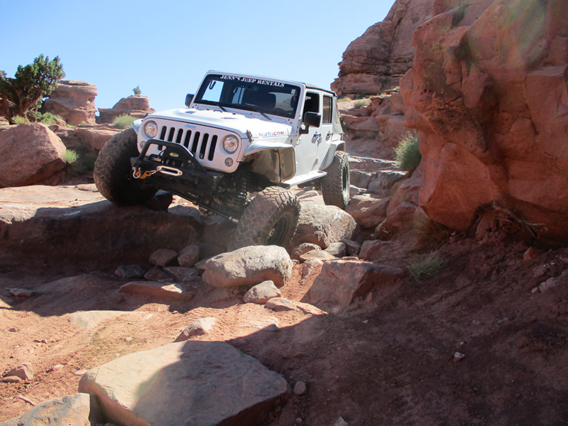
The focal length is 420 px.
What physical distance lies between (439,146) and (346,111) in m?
17.4

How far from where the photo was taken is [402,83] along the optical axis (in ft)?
11.3

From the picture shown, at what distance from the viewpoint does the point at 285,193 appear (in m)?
4.77

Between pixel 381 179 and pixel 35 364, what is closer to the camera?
pixel 35 364

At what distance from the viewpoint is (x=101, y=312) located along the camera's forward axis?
366 centimetres

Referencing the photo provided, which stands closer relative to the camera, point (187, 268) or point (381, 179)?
point (187, 268)

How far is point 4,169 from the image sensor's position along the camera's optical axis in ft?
29.9

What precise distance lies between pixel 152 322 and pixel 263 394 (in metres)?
1.63

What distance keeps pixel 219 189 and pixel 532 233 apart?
308 centimetres

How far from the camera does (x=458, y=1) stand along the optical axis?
3.22 meters

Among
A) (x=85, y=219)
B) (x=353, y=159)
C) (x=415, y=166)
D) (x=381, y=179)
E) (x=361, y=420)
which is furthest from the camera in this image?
(x=353, y=159)

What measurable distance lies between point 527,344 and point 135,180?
4.35 metres

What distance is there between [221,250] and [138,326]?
218 centimetres

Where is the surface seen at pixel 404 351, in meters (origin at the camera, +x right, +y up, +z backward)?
(0.75, -0.86, -2.60)

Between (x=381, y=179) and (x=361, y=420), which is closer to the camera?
(x=361, y=420)

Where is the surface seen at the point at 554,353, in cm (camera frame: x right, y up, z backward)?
(140, -73, -216)

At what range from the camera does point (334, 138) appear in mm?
7926

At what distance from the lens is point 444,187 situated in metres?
3.63

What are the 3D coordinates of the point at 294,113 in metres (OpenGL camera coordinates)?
(0.15, 1.47, -6.12)

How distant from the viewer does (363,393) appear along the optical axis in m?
2.28

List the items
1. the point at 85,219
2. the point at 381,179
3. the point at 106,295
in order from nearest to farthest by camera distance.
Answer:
the point at 106,295 → the point at 85,219 → the point at 381,179

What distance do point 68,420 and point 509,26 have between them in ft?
10.7

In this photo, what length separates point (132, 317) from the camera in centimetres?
358
